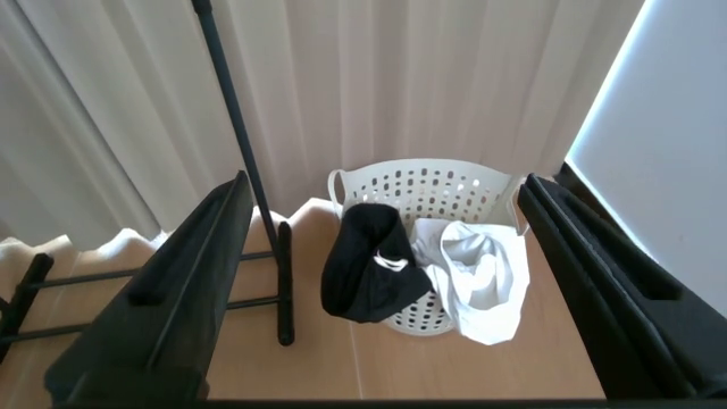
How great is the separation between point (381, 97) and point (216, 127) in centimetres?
46.1

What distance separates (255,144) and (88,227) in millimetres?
592

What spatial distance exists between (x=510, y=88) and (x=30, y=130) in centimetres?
125.6

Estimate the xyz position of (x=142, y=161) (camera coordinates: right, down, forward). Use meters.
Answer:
(-0.605, -0.117, 1.011)

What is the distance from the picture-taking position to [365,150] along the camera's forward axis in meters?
1.15

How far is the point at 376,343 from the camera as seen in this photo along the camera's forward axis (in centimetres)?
96.2

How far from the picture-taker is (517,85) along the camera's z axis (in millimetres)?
1048

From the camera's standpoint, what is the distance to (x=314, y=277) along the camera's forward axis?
1.11 m

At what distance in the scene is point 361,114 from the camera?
1.05 meters

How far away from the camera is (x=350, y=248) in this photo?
72.8 cm

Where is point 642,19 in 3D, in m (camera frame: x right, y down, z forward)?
(0.731, -0.482, 0.958)

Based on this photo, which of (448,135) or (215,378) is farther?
(448,135)

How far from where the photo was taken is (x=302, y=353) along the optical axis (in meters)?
0.95

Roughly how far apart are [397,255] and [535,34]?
687 mm

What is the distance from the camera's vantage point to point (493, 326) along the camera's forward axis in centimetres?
63.3

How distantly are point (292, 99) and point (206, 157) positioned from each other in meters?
0.29

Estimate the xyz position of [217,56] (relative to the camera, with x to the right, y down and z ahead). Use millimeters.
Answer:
(-241, -246, 611)

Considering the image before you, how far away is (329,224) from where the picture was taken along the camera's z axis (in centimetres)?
125.6

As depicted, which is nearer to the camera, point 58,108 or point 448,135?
point 58,108

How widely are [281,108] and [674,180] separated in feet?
3.38
